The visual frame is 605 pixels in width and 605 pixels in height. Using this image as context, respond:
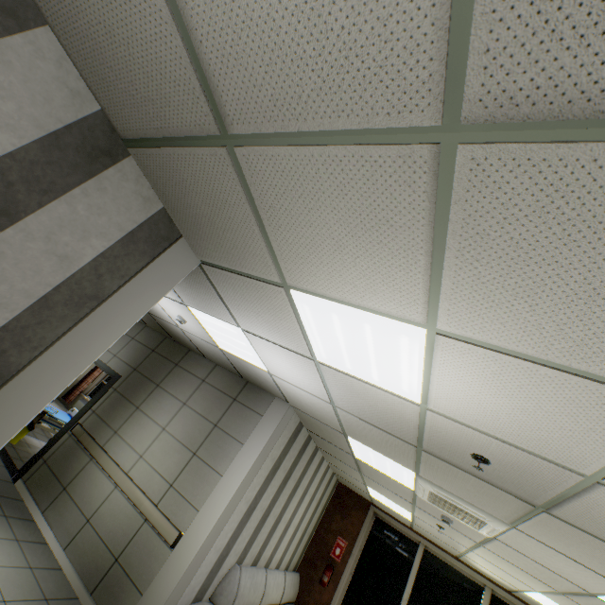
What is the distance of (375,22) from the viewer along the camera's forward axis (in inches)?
32.8

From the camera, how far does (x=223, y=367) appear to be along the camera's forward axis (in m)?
5.53

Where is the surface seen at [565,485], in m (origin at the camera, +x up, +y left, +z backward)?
(-1.24, -1.78, -2.05)

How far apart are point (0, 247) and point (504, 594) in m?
9.72

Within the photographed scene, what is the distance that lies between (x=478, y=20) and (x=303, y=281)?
1424mm

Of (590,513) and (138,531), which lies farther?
(138,531)

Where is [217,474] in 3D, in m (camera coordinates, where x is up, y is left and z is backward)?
(-2.47, 1.22, -4.36)

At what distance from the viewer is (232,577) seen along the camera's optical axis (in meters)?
4.49

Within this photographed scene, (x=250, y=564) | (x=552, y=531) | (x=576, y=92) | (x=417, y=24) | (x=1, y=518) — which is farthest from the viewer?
(x=250, y=564)

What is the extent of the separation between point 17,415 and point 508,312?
2.77 metres

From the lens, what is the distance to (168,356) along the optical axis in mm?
6141

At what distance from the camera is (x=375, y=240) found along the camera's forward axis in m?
1.40

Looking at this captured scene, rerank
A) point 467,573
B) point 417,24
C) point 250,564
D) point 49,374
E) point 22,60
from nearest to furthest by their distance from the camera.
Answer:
1. point 417,24
2. point 22,60
3. point 49,374
4. point 250,564
5. point 467,573

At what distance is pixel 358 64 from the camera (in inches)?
36.5

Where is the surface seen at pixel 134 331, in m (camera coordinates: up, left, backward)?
(-0.66, 3.85, -6.94)

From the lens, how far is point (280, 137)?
1289mm

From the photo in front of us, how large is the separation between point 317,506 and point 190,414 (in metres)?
4.39

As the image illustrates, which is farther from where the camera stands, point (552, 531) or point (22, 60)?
point (552, 531)

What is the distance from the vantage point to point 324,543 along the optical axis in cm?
753

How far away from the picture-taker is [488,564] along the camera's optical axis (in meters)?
5.46

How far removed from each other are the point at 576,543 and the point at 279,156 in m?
3.94

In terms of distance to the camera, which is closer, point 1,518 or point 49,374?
point 49,374

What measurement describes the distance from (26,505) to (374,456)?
5442 mm
